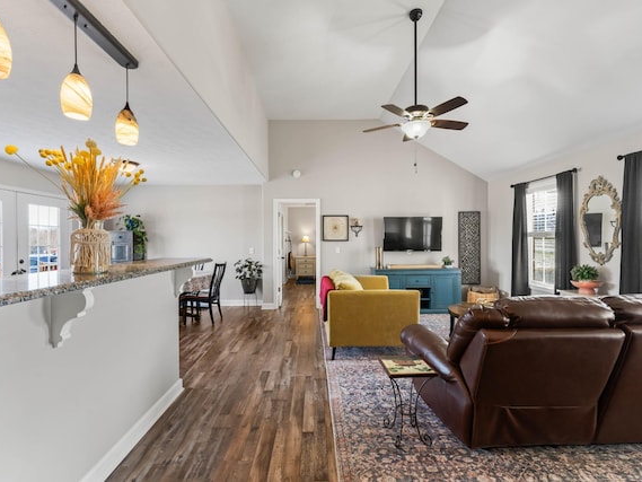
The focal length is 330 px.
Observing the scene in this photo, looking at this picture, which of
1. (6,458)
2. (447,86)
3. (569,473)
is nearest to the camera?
(6,458)

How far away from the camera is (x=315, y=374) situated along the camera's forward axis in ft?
11.1

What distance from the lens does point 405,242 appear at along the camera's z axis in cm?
635

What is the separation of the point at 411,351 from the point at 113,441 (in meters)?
2.05

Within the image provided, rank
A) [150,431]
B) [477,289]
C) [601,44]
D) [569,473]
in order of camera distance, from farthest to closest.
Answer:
[477,289], [601,44], [150,431], [569,473]

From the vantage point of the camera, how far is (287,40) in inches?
145

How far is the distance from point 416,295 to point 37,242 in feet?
17.2

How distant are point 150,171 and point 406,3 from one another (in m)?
4.09

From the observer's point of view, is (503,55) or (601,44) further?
(503,55)

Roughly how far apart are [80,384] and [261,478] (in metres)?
1.14

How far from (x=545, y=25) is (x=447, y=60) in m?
1.11

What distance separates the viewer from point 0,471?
1317 millimetres

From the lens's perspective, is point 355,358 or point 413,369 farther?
point 355,358

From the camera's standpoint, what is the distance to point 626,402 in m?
2.02

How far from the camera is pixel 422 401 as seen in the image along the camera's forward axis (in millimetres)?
2798

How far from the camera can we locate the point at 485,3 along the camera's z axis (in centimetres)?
301

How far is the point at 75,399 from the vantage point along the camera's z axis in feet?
5.69

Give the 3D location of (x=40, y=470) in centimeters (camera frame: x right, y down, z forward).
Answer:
(-128, 104, 150)

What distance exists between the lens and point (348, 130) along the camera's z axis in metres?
6.46

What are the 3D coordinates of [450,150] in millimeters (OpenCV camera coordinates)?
(2365, -1647, 6068)

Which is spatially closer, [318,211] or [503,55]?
[503,55]

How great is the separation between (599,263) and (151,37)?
505 cm

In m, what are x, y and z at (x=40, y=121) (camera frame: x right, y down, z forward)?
(-2.38, -1.01, 2.80)
